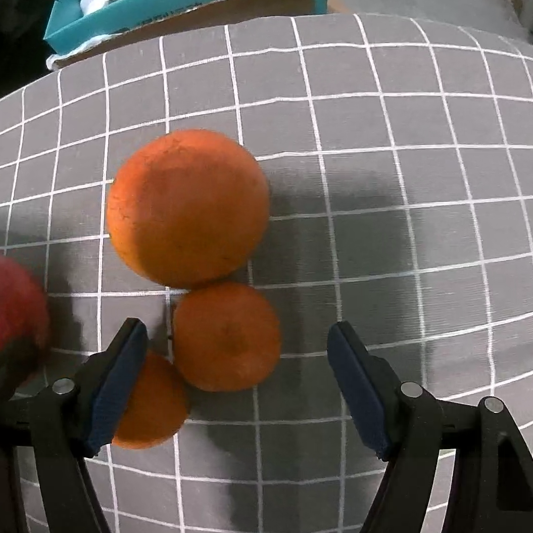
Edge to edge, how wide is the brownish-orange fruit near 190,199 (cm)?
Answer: 6.1
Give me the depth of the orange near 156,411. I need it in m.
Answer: 0.106
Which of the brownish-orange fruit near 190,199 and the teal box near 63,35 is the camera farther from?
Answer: teal box
